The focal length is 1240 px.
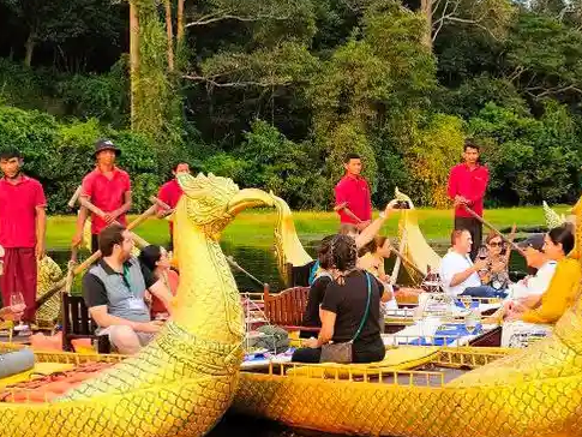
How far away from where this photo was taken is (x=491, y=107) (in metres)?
41.4

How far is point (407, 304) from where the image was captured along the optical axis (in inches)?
535

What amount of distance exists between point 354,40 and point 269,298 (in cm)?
2771

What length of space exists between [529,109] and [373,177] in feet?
30.5

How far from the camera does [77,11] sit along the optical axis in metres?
39.9

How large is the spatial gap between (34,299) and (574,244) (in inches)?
257

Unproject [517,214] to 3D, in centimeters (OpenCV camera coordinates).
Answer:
(692, -13, 3770)

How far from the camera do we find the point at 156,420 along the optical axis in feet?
26.8

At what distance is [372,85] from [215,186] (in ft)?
93.7

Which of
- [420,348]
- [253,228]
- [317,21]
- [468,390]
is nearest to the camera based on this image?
[468,390]

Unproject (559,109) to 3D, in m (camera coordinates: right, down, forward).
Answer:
(9.23, -3.72, 42.42)

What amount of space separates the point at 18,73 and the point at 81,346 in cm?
2949

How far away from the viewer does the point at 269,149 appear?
36.5 meters

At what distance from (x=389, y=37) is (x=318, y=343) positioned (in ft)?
95.2

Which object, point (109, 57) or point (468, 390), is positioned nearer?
point (468, 390)

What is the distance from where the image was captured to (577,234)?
8033 mm

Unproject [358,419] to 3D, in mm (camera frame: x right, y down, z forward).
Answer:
(480, 1435, 8831)

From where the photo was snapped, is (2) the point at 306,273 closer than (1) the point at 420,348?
No

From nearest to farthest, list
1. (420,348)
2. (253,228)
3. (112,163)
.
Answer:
(420,348)
(112,163)
(253,228)

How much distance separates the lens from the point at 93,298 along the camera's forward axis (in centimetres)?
1008

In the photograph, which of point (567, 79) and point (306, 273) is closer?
point (306, 273)

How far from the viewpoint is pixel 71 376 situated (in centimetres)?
909

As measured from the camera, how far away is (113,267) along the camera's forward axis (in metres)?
10.1
